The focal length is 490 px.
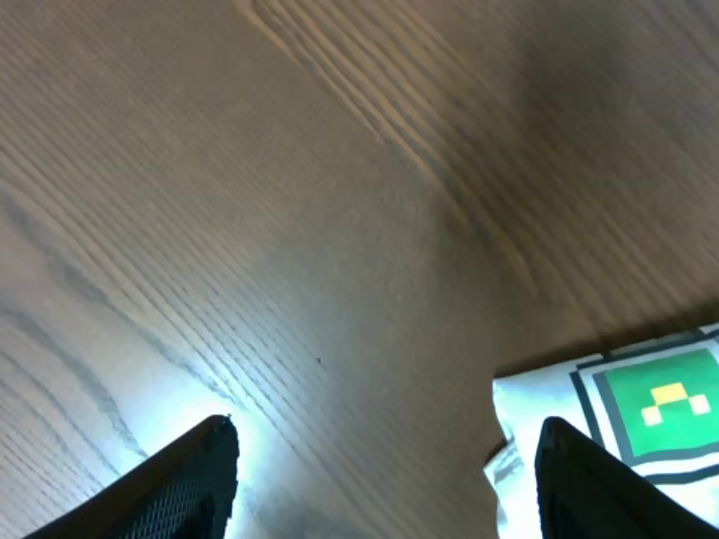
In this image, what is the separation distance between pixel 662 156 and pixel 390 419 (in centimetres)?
25.3

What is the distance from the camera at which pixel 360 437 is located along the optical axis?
0.311 meters

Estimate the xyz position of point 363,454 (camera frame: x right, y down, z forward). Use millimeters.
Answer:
(3, 118, 310)

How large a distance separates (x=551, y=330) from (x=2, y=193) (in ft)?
1.188

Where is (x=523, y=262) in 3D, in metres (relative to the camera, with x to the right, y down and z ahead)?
(0.108, -0.004, 0.315)

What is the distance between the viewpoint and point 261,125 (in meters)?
0.316

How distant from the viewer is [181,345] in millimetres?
312

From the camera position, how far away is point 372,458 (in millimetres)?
310

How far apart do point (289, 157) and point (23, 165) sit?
0.552 feet

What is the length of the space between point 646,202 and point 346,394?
0.236 meters

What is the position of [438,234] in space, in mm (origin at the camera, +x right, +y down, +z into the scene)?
(51, -23, 315)

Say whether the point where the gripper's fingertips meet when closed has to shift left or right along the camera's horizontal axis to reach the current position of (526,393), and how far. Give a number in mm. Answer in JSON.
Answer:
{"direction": "right", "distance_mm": 98}

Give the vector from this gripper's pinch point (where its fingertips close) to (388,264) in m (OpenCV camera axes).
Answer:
(0.016, -0.037, 0.219)

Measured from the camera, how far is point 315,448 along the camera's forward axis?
12.22 inches

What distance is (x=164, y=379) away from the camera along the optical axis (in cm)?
31.1

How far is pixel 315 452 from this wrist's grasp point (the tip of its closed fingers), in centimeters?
23.3

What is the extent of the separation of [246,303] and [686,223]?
29.7cm

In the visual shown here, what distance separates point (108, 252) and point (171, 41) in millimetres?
141

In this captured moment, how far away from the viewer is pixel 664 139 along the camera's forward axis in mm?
318

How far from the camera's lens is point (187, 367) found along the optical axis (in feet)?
1.021

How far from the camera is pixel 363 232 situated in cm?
31.4

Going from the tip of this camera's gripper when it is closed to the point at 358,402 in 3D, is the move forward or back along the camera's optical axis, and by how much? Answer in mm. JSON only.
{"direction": "forward", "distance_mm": 216}
